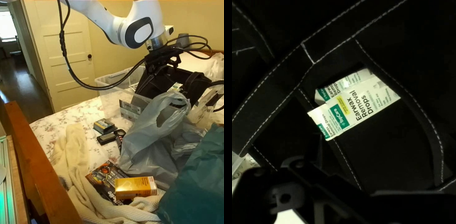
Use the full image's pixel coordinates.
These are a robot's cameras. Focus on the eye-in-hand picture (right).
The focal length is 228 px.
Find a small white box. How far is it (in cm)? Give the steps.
Location: (358, 105)
Edges: (318, 126), (387, 86)
Span in pixels = √((387 - 318)² + (126 - 86)²) = 80 px
Real span ≈ 8.8 cm
Distance = focal length × real span / span in pixels = 228 × 8.8 / 80 = 25.1 cm
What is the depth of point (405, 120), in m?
0.255
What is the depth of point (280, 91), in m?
0.215
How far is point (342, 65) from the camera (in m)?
0.238
